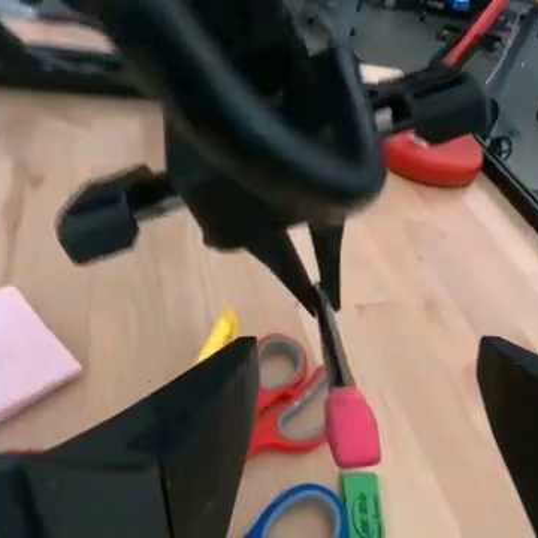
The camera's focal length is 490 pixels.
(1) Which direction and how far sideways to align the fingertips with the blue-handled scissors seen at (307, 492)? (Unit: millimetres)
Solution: left 18mm
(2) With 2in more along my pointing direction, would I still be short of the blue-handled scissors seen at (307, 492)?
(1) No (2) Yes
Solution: 2
